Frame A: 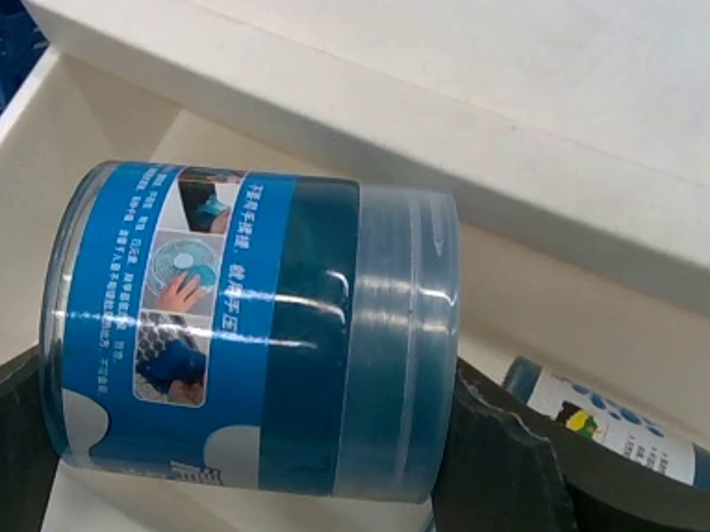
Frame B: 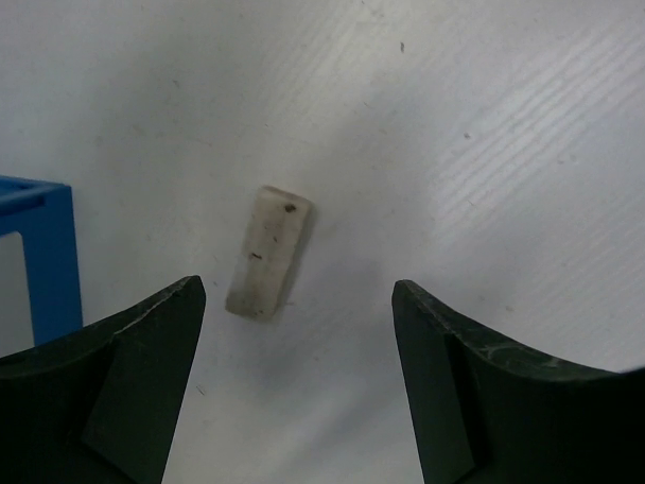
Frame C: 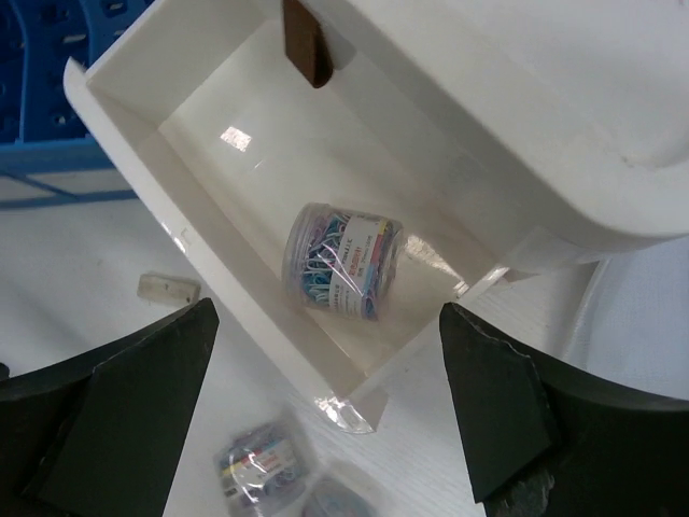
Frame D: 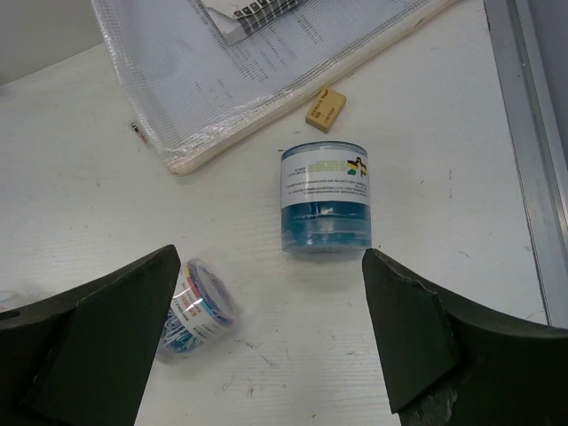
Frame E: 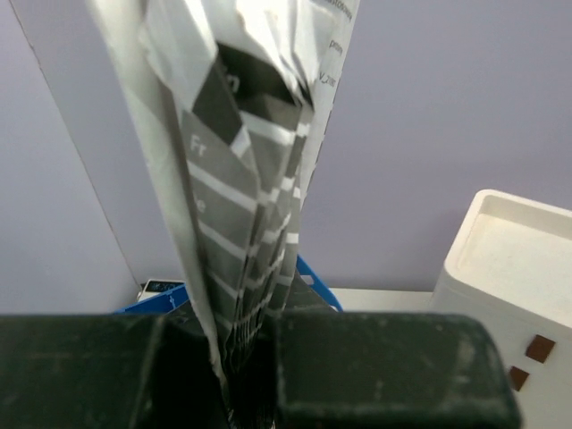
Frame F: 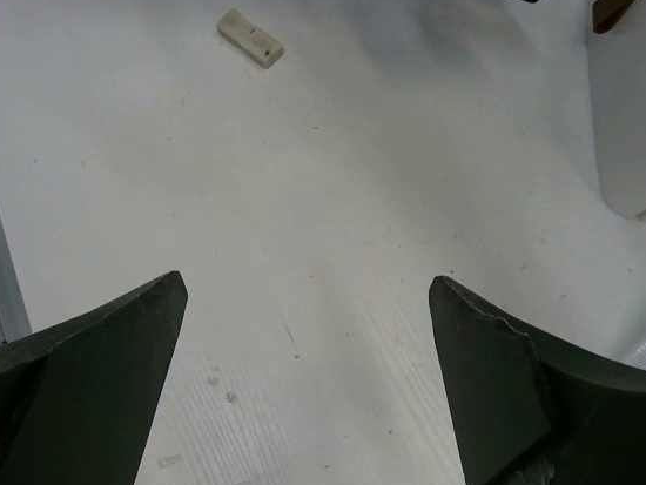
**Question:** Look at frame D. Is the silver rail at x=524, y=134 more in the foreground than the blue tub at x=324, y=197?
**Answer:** No

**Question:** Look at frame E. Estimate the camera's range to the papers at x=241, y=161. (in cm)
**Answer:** Somewhere near 5.7cm.

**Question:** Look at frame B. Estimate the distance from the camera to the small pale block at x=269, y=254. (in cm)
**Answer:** I'd estimate 16.2cm.

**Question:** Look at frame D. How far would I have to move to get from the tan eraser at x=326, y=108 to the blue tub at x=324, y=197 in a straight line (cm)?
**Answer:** Around 10.1cm.

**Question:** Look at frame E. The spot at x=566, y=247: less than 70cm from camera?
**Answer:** Yes

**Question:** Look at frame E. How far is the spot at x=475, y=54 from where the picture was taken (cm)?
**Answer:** It's 47.6cm away.

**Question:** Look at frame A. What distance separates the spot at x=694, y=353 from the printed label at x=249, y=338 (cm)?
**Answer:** About 15.6cm apart.

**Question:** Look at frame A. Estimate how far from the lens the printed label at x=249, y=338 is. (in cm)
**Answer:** The camera is 11.2cm from the printed label at x=249, y=338.

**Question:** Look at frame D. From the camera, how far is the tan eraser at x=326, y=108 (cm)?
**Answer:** Estimated at 29.0cm.

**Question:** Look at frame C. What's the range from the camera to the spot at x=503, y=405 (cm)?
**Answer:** Depth: 9.2cm.

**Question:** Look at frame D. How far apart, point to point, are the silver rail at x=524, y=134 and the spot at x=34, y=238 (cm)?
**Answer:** It's about 43.2cm.

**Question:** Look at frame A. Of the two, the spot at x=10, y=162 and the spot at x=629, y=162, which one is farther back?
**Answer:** It's the spot at x=10, y=162.

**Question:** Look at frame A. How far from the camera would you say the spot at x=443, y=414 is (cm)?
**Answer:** Its depth is about 11.8cm.

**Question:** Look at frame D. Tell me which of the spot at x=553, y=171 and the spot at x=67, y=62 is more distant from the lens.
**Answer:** Farther: the spot at x=67, y=62

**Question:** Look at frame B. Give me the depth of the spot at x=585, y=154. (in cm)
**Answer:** Roughly 14.9cm.

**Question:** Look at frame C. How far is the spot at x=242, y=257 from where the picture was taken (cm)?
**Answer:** 24.7cm from the camera.

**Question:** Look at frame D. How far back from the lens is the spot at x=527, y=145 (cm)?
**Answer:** The depth is 28.5cm.

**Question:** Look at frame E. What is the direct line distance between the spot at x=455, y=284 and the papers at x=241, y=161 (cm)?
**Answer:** Somewhere around 48.2cm.

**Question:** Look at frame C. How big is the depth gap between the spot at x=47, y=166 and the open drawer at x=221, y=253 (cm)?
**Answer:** 7.8cm farther.

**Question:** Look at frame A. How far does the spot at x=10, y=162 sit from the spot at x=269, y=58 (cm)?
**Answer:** Roughly 8.1cm in a straight line.

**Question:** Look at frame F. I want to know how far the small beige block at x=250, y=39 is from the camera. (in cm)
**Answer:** Maybe 34.9cm.

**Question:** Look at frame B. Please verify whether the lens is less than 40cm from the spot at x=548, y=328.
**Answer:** Yes

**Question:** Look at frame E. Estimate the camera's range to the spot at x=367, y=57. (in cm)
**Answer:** Somewhere near 48.9cm.

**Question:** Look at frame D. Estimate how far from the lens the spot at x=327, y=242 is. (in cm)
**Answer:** The camera is 22.4cm from the spot at x=327, y=242.

